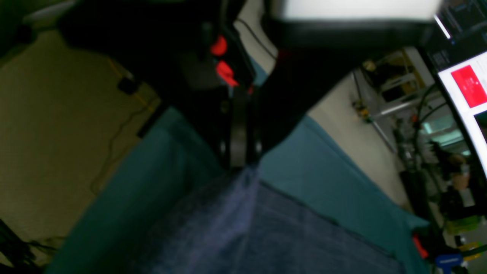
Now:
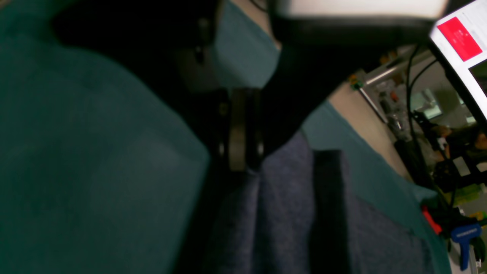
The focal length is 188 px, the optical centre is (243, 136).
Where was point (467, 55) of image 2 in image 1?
[474, 103]
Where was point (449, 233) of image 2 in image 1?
[434, 259]
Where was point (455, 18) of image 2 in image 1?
[468, 66]
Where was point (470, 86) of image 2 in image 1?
[473, 132]
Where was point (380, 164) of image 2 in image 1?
[376, 194]
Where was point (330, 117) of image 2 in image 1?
[334, 152]
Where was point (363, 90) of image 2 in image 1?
[376, 123]
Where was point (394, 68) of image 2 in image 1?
[408, 103]
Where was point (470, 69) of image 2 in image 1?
[475, 116]
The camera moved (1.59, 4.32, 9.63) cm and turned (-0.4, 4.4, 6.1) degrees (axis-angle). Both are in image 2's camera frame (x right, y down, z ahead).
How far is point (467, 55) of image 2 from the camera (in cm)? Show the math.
In image 1: (474, 103)
Lens distortion: too large to triangulate
Depth ≈ 48.2 cm
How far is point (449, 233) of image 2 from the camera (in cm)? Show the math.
In image 1: (434, 259)
Lens distortion: too large to triangulate
Depth ≈ 40.8 cm
